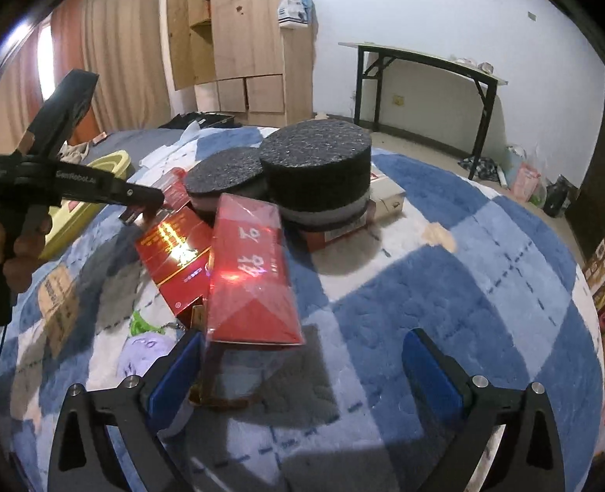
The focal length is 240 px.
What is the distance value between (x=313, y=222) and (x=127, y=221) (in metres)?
0.186

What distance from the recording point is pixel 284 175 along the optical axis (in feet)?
0.419

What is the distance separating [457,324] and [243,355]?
0.418 feet

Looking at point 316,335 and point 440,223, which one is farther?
point 440,223

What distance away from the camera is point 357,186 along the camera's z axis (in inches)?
5.35

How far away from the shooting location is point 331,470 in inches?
3.16

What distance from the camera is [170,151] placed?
39.1cm

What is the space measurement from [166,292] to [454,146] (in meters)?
2.097

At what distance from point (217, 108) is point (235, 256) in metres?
2.419

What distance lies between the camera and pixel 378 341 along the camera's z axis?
0.127m

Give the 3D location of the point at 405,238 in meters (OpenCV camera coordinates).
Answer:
(0.080, -0.007, 0.178)

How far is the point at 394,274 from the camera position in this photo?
0.157 metres

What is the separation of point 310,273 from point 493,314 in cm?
13.5

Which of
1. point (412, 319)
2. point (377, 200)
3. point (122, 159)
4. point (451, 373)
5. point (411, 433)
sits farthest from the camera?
point (122, 159)

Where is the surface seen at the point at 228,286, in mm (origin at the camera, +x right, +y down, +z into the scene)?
(-29, 16, 90)

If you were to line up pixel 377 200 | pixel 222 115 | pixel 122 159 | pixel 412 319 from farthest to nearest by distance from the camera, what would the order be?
pixel 222 115, pixel 122 159, pixel 377 200, pixel 412 319

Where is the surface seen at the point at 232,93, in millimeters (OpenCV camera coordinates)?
(-613, -1364, 1775)

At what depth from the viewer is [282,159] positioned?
129 millimetres

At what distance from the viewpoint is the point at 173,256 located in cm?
15.3

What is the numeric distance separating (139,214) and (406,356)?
9.70 inches

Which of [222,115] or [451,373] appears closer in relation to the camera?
[451,373]

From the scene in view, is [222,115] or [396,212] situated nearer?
[396,212]

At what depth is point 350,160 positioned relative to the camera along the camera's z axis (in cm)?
12.1
